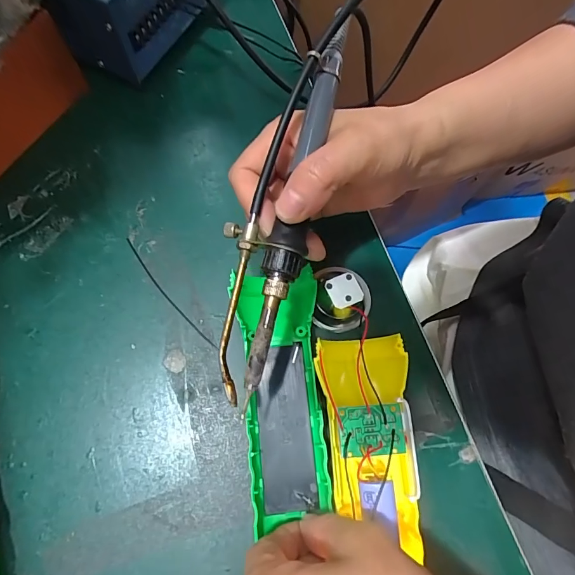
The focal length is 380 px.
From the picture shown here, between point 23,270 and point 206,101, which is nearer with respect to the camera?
point 23,270

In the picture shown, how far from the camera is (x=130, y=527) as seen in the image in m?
0.21

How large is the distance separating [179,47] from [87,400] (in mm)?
289

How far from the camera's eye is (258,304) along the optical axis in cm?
25.2

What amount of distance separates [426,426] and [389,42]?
1.356ft

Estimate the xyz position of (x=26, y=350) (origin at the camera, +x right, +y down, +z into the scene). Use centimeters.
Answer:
(-16.7, 4.0, 24.7)

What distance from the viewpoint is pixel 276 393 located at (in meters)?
0.23

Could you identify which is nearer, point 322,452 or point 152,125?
point 322,452

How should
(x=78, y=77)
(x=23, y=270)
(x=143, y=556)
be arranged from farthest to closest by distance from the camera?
1. (x=78, y=77)
2. (x=23, y=270)
3. (x=143, y=556)

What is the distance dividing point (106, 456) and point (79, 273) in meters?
0.12

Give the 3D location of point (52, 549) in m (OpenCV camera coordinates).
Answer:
(-0.129, 0.144, 0.211)

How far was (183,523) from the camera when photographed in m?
0.22

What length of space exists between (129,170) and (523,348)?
1.013ft

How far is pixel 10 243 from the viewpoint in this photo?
0.27 m

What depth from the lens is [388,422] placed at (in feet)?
0.69

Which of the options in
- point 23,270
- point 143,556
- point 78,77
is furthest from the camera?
point 78,77

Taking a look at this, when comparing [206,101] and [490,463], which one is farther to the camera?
[206,101]

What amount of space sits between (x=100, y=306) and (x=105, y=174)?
4.05 inches

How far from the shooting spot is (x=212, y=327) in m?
0.25

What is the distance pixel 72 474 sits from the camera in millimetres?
224

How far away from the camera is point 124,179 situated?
0.947 feet

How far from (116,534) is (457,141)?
30.1 cm

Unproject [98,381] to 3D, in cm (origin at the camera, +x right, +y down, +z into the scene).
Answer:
(-11.8, 5.8, 24.0)
